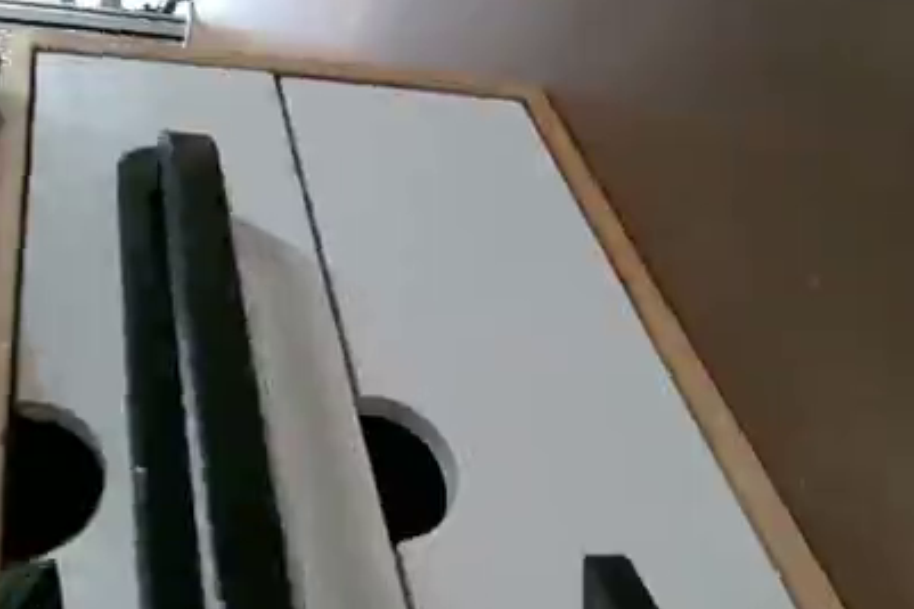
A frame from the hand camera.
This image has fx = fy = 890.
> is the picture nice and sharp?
no, it's rather soft and grainy, with smeared detail.
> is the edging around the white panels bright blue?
no, the edging is a light wood-like tan colour.
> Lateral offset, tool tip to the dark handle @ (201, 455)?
2.5 centimetres left
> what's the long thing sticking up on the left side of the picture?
a pair of dark bars side by side
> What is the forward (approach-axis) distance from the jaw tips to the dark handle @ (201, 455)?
1.0 centimetres
